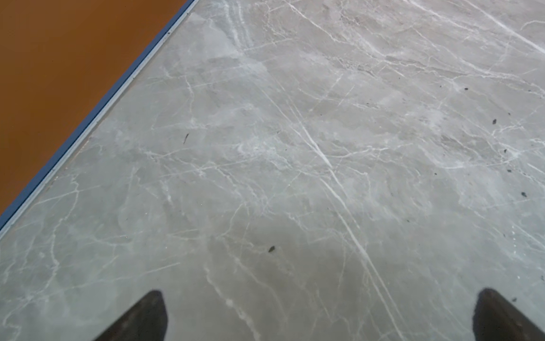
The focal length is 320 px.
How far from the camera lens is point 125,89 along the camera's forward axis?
0.295 metres

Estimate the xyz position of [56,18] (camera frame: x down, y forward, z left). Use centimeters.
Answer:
(-12.6, 29.8, 18.5)

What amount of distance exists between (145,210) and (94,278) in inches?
1.58

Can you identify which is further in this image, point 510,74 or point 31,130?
point 31,130

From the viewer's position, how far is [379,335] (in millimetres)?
151

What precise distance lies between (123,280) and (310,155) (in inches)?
4.85

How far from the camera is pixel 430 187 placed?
0.181 m

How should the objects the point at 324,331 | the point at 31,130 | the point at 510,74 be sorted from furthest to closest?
the point at 31,130, the point at 510,74, the point at 324,331

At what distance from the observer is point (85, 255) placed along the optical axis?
8.35 inches

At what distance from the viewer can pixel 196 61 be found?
293mm

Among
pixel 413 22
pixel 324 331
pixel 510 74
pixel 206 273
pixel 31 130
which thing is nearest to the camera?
pixel 324 331

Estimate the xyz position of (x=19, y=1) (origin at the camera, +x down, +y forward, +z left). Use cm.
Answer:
(-12.6, 27.2, 19.5)

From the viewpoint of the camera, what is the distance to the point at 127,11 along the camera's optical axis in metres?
0.358

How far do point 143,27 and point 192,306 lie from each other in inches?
12.35

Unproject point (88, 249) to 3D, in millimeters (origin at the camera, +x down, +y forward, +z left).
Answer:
(41, 214, 104)

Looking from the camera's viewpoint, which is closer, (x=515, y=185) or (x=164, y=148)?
(x=515, y=185)

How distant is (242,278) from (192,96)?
0.148 m

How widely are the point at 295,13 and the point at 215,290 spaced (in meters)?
0.245

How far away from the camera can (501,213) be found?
0.163m

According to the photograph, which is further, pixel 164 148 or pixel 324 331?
pixel 164 148

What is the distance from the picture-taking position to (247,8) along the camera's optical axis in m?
0.328

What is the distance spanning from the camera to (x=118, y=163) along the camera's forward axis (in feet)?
0.808

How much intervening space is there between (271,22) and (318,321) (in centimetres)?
25.1
